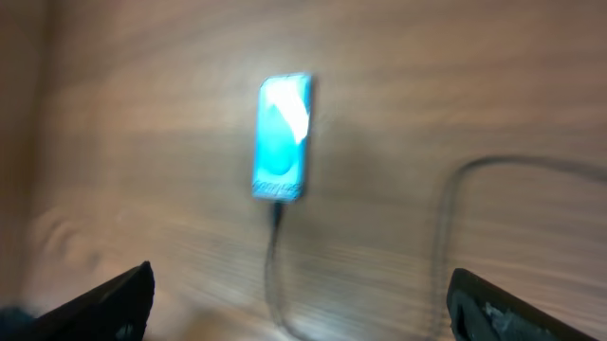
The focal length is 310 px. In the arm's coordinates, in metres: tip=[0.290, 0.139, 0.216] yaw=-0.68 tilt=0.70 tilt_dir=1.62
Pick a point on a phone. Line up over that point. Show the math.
Phone: pixel (285, 91)
Where the gripper would land: (418, 221)
Error right in the image: about -0.147 m
Error up in the image: about 0.149 m
Image right, in the arm's axes = (cos(yaw), sin(yaw)) = (cos(-0.68), sin(-0.68)) = (0.778, -0.629)
Image up, in the arm's axes = (-sin(yaw), cos(yaw)) = (0.629, 0.778)
Move = error right * image right + error up * image up = -0.147 * (0.778, -0.629) + 0.149 * (0.629, 0.778) = (-0.021, 0.208) m
Goal = tip + move = (0.290, 0.139) + (-0.021, 0.208) = (0.269, 0.347) m
Distance to move = sqrt((-0.021)^2 + 0.208^2) = 0.209 m
Already lined up (within 0.02 m)? 0.209 >= 0.02, so no
